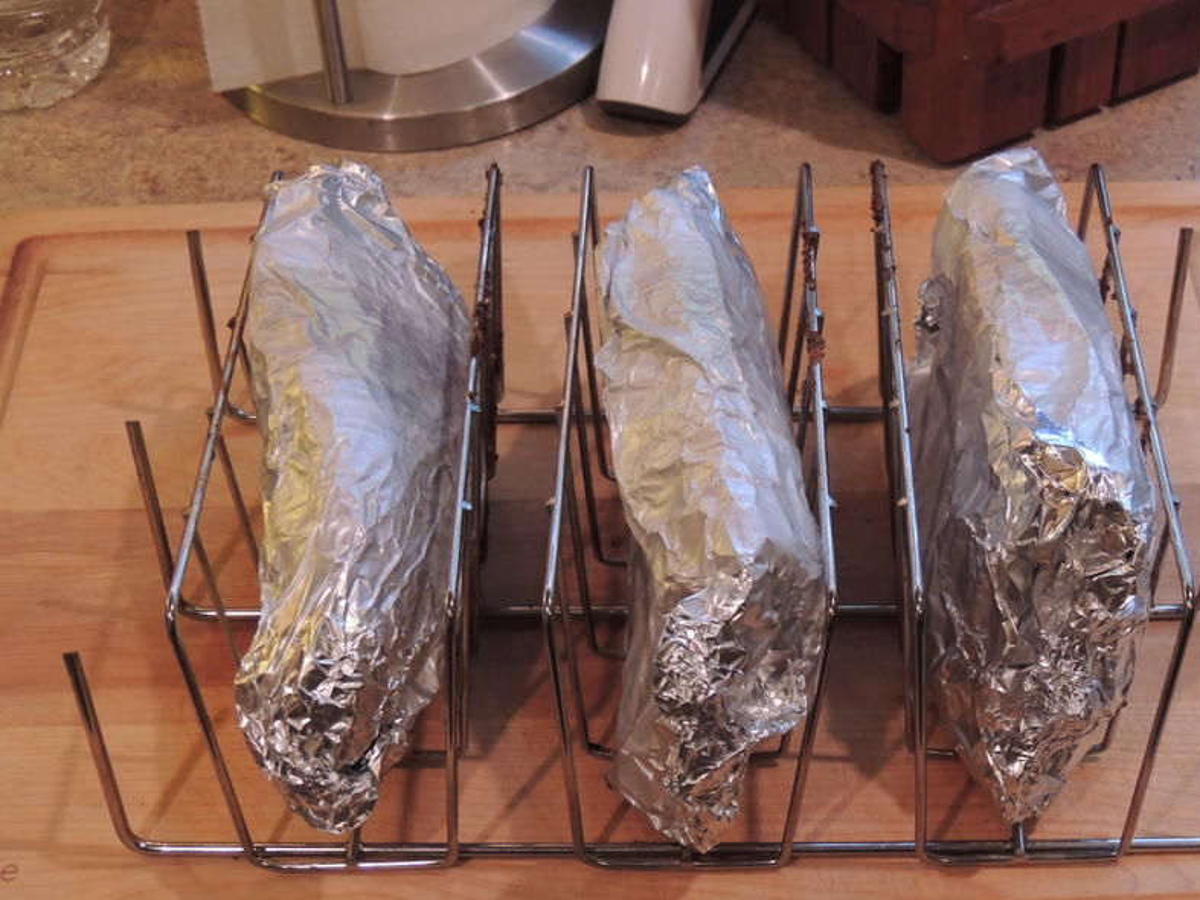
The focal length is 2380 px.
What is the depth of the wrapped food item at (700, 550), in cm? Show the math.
Edges: (691, 166), (717, 843)
True span ≈ 20.8 cm
Span in the image = √((717 - 691)² + (843 - 166)²) = 677 px
Depth = focal length · true span / span in the image = 2380 · 20.8 / 677 = 73.1 cm
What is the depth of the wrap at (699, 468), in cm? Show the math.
Edges: (695, 166), (716, 845)
True span ≈ 20.8 cm
Span in the image = √((716 - 695)² + (845 - 166)²) = 679 px
Depth = focal length · true span / span in the image = 2380 · 20.8 / 679 = 72.9 cm
